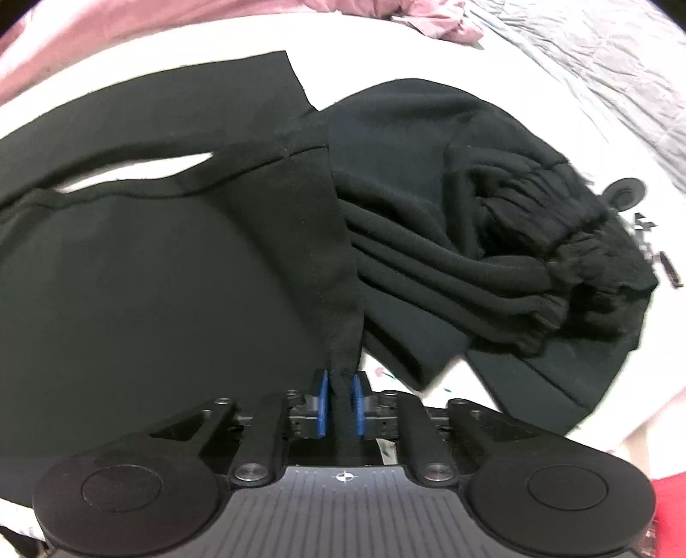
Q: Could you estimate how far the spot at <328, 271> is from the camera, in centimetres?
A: 17.1 centimetres.
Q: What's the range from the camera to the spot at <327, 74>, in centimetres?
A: 30.8 centimetres.
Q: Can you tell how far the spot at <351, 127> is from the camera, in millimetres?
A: 209 millimetres.
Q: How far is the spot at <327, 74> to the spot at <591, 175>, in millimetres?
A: 425 millimetres.
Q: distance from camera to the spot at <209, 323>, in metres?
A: 0.153 metres.
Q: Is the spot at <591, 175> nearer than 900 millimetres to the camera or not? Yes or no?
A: Yes.
